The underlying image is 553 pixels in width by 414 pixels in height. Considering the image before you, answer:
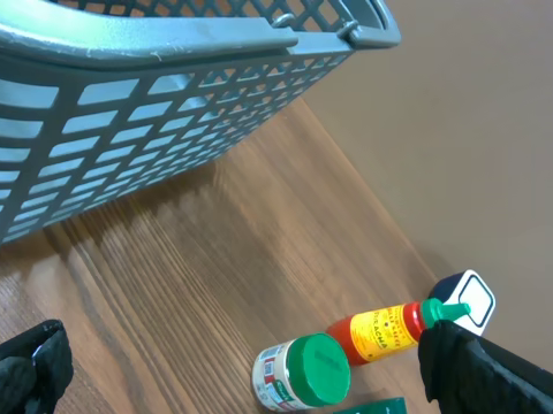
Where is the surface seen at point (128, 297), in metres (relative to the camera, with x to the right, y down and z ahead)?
(-0.143, 0.088, 0.352)

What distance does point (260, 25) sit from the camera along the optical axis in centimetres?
19.5

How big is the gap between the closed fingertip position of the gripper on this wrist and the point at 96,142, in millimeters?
152

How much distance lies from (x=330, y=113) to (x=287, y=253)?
0.39m

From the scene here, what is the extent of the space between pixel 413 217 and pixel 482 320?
227mm

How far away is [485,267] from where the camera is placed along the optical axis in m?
0.77

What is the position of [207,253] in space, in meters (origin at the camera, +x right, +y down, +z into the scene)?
(-0.082, 0.056, 0.442)

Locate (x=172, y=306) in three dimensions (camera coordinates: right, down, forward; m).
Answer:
(-0.108, 0.103, 0.379)

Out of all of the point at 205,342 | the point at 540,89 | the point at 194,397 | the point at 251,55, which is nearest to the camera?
the point at 251,55

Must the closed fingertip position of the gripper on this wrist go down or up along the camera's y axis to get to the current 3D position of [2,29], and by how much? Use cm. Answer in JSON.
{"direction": "up", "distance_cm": 7.8}

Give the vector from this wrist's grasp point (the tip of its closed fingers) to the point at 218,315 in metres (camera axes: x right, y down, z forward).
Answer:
(-0.058, 0.087, 0.317)

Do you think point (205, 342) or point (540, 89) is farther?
point (540, 89)

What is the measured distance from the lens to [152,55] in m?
0.12

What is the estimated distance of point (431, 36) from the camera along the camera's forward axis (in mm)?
666

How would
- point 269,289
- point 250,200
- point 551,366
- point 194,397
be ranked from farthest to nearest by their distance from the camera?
1. point 551,366
2. point 250,200
3. point 269,289
4. point 194,397

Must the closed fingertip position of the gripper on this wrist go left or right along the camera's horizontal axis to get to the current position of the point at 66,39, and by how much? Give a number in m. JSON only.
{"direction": "left", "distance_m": 0.049}

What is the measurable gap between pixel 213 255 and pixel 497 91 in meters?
0.56

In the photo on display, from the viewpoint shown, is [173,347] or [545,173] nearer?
[173,347]

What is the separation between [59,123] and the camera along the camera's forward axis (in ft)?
0.50

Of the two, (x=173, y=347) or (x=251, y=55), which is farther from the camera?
(x=173, y=347)

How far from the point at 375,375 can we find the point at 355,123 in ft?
1.58

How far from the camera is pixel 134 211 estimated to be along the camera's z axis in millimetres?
402

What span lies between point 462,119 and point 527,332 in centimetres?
45.4

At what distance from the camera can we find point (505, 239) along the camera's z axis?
734 mm

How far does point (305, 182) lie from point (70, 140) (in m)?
0.51

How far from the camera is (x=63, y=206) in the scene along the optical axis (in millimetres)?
271

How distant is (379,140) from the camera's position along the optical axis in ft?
2.54
